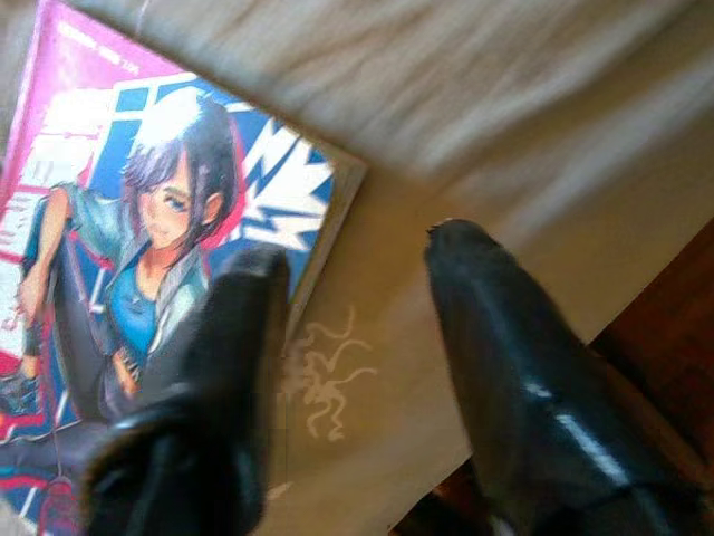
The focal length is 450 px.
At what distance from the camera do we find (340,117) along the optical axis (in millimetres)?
138

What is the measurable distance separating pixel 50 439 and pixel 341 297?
15.2 cm

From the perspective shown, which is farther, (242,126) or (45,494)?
(45,494)

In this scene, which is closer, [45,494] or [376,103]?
[376,103]

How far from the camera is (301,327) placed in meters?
0.155

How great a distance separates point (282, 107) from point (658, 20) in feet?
0.344

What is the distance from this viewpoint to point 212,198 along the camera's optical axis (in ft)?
0.491

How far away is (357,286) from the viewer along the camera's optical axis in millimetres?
145

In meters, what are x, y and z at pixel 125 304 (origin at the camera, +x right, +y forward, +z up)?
(-0.086, 0.170, -0.015)

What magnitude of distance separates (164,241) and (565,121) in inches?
5.31

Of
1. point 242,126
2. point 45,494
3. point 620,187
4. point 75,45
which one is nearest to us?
point 620,187

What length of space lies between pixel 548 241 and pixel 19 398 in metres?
0.229

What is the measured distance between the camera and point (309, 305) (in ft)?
0.498

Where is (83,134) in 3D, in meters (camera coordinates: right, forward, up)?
(-0.104, 0.172, 0.050)

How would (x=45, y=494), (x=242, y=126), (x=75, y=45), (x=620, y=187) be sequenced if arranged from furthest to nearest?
(x=45, y=494), (x=75, y=45), (x=242, y=126), (x=620, y=187)

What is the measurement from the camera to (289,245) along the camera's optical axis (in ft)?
0.461

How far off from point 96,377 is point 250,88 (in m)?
0.129

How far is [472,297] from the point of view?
0.071 metres

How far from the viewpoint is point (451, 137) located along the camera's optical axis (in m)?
0.129

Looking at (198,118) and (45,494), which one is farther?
(45,494)

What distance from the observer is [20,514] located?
20.9 centimetres

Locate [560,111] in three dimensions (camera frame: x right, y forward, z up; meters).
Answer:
(0.057, 0.122, 0.042)

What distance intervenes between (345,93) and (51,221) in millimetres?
134
